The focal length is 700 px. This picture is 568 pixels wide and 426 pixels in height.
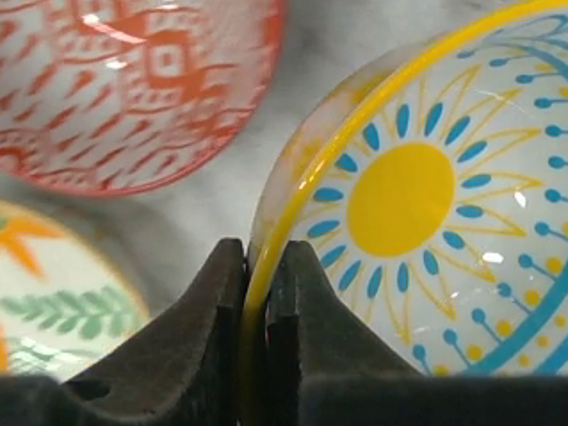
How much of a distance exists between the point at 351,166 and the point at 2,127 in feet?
0.389

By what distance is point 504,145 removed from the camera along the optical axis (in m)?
0.171

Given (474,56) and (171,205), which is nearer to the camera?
(474,56)

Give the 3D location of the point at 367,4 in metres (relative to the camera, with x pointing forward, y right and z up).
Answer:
(0.233, 0.028, 0.071)

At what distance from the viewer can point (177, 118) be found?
0.226 meters

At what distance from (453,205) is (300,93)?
0.291 feet

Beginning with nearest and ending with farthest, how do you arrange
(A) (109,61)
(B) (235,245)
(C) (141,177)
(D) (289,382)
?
(D) (289,382) < (B) (235,245) < (C) (141,177) < (A) (109,61)

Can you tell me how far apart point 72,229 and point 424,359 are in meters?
0.129

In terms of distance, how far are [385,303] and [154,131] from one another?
9.6cm

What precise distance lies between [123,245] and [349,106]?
0.186 m

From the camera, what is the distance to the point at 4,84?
0.226 metres

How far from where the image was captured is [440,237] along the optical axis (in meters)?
0.183

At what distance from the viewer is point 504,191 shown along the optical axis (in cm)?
17.9

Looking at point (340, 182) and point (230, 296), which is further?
point (340, 182)

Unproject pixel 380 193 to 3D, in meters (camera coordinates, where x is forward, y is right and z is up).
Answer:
(0.170, 0.023, 0.005)

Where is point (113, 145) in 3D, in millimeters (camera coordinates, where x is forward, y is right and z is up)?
(225, -55, 22)

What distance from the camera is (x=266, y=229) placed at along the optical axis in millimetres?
119

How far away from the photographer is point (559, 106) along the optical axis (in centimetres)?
16.4

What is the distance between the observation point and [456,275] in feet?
0.612

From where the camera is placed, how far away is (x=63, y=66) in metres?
0.237

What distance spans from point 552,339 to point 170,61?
147 millimetres

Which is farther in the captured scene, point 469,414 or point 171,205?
point 171,205

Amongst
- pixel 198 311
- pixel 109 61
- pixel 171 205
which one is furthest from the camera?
pixel 171 205
